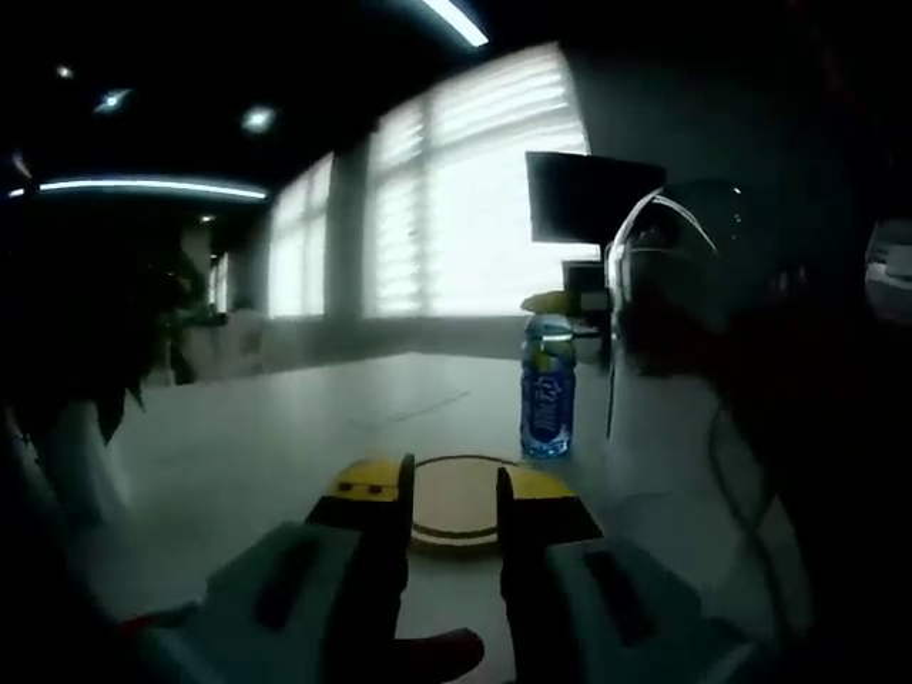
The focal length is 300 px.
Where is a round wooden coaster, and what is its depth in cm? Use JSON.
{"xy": [453, 520], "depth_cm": 21.8}
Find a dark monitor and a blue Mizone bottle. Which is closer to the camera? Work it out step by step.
Dark monitor: pixel (580, 195), depth ≈ 101.9 cm
Blue Mizone bottle: pixel (549, 352), depth ≈ 34.8 cm
Depths: 34.8 < 101.9
Closer to the camera: blue Mizone bottle
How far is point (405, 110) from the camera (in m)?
2.056
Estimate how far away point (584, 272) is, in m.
1.102
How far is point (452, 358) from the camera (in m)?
1.244
